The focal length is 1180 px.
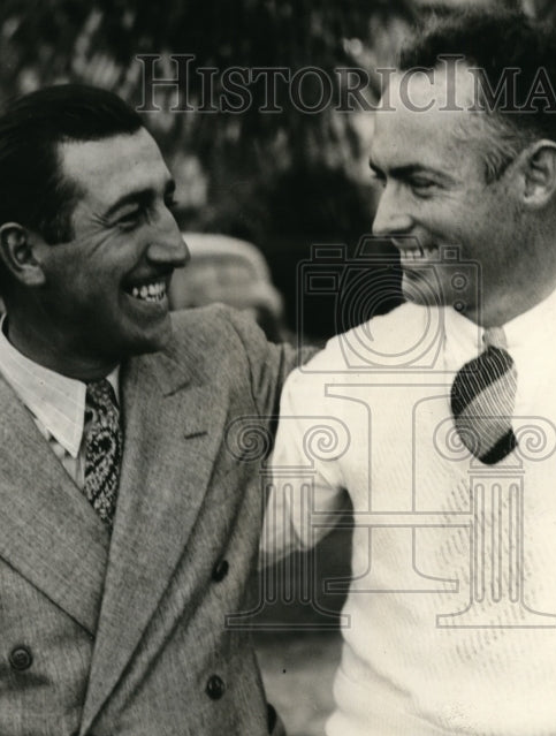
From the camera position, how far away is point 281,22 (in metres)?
2.28

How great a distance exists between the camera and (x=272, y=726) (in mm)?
2181

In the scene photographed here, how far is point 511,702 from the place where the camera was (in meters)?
2.18

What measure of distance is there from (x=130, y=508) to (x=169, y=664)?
11.6 inches

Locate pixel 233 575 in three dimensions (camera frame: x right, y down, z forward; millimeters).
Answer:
(-83, 383, 2167)

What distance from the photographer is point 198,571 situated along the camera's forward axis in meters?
2.15

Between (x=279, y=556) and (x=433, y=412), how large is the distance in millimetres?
396

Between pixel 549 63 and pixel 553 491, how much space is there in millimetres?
805

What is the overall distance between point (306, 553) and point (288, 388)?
31 centimetres

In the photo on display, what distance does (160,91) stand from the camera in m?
2.24

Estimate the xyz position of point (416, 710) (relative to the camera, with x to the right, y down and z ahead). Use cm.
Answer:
(26, 63, 216)

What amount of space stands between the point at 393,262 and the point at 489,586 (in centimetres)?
64

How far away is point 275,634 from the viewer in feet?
7.14

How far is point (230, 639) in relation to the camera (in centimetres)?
216

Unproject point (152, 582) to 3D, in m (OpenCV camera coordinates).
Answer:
(-0.23, 0.39, 2.12)

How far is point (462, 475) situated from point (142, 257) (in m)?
0.72

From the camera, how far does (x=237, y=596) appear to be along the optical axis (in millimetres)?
2169

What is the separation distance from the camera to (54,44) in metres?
2.23
